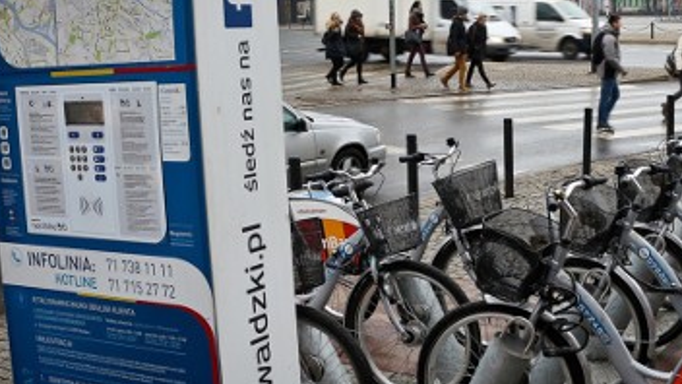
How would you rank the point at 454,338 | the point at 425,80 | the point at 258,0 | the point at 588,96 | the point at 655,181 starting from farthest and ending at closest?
1. the point at 425,80
2. the point at 588,96
3. the point at 655,181
4. the point at 454,338
5. the point at 258,0

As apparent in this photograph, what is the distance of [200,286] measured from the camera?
3.23m

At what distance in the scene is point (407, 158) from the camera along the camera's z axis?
6370 millimetres

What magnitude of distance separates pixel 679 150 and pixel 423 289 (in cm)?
207

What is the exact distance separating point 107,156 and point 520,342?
1699mm

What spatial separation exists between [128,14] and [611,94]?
13.4m

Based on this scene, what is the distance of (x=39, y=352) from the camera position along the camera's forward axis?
3702 mm

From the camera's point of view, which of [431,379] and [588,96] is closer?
[431,379]

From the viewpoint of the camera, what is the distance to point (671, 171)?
5433 mm

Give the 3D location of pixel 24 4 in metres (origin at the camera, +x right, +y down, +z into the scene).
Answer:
(-1.05, -0.63, 3.55)

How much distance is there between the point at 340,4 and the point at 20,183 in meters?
30.9

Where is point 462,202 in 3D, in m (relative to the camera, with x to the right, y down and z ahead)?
(0.60, 0.05, 5.07)

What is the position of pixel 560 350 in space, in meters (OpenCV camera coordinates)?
(0.84, 0.61, 3.92)

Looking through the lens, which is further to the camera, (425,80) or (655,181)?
(425,80)

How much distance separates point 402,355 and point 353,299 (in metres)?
0.39

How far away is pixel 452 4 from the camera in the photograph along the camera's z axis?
31.8 metres

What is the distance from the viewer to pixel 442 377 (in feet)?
15.0

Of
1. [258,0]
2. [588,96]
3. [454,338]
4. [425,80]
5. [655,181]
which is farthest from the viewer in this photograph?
[425,80]

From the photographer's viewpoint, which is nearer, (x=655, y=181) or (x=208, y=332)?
(x=208, y=332)

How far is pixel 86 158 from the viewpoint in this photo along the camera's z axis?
136 inches

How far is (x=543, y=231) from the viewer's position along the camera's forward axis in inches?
174

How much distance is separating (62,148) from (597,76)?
23.4m

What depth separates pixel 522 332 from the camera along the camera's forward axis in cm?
396
